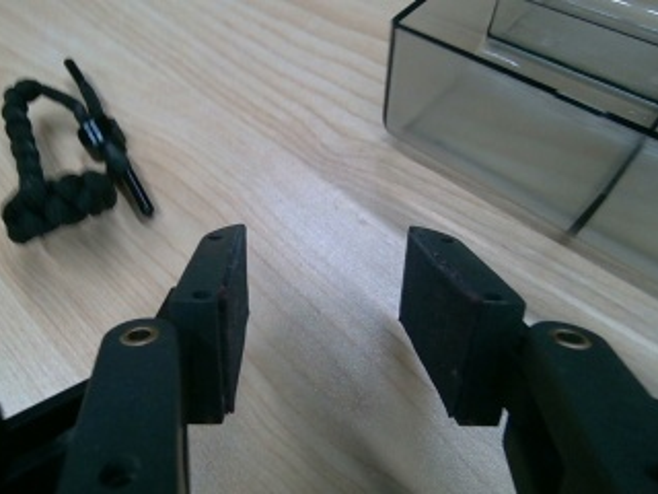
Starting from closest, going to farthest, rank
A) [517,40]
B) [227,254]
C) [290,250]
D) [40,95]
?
[227,254], [290,250], [40,95], [517,40]

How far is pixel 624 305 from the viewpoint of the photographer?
0.121 m

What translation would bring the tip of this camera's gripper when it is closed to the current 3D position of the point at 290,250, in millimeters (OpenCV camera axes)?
(-10, -6, 17)

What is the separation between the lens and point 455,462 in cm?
10.1

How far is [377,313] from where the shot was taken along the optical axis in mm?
120

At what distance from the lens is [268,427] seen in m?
0.104

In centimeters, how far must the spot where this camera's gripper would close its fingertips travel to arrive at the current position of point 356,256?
1.9

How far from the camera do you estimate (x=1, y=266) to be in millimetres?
127

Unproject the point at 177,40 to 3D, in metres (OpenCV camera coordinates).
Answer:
(-0.064, -0.088, 0.184)

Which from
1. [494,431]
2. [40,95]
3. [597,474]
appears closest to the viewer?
[597,474]

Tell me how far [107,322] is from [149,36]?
0.435 ft

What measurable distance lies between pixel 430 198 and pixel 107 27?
0.162 meters

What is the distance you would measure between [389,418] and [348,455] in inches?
0.50

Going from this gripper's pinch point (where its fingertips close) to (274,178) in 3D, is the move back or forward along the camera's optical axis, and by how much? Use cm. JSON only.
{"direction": "forward", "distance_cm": 3.1}

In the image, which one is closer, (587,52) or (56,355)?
(56,355)

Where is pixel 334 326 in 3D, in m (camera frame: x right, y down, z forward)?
(0.001, 0.021, 0.118)

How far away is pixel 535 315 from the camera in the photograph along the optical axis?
119 mm

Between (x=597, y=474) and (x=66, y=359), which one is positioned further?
(x=66, y=359)

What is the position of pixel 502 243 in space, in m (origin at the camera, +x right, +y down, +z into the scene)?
(0.049, -0.001, 0.131)

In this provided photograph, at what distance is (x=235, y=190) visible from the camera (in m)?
0.142

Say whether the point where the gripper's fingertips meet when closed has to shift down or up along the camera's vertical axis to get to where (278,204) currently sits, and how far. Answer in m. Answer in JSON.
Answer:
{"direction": "up", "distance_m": 0.020}

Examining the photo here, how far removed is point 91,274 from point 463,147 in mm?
121

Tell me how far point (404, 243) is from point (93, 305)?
0.090 m

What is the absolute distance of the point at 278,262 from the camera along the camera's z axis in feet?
0.418

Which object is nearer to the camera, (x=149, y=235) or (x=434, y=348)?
(x=434, y=348)

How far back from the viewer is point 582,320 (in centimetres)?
11.9

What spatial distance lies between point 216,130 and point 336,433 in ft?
0.353
